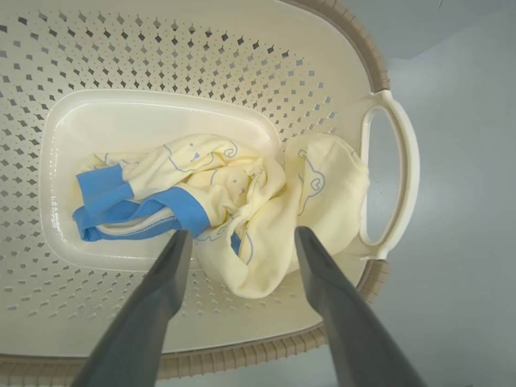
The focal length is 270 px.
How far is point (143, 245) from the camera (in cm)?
23.5
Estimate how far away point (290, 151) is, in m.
0.217
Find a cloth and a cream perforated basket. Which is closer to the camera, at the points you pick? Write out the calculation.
Cloth: pixel (202, 186), depth ≈ 21.1 cm
Cream perforated basket: pixel (11, 297), depth ≈ 16.2 cm
Compare the depths: 16.2 < 21.1
Closer to the camera: cream perforated basket
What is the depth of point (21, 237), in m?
0.181
